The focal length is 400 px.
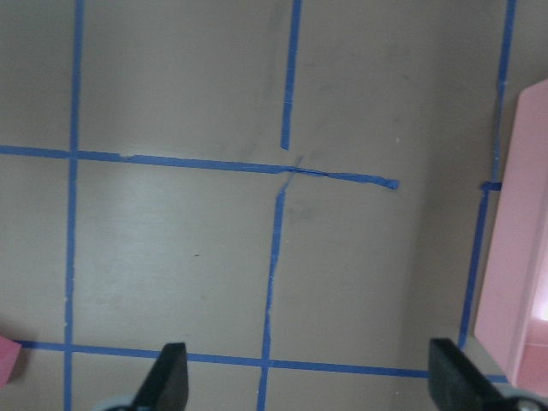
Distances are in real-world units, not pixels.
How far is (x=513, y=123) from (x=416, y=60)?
0.432 ft

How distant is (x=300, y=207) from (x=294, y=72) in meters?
0.153

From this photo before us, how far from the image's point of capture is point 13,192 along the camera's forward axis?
0.466m

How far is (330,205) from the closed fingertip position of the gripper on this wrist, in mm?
312

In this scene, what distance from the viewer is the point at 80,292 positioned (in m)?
0.480

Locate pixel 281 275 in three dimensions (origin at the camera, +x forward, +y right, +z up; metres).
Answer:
(0.474, 0.007, -0.081)

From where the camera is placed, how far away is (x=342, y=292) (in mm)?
475

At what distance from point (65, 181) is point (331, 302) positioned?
34.5cm

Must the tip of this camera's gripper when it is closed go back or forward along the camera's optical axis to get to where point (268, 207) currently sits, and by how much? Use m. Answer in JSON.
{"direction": "forward", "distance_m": 0.303}

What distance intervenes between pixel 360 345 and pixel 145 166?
0.333 m

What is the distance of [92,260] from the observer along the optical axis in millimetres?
475

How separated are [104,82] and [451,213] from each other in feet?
1.393

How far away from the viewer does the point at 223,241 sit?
469mm

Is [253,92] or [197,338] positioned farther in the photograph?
[197,338]

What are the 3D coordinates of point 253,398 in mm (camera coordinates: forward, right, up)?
(493, -26, -238)

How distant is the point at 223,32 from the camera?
440mm

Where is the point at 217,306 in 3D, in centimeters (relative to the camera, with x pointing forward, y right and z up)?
(47.9, -7.0, -12.0)

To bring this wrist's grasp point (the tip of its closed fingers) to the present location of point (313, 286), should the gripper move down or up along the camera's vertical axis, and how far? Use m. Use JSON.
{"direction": "down", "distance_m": 0.037}

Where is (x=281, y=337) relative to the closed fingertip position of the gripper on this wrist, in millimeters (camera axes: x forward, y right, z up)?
(323, -5, -101)

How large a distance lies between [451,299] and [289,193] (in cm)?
23.2

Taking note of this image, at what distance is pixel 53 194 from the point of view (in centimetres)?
46.6

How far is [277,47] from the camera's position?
1.448 ft

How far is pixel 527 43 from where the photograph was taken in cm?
43.6

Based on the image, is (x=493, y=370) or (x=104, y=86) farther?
(x=493, y=370)

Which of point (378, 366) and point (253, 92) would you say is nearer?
point (253, 92)
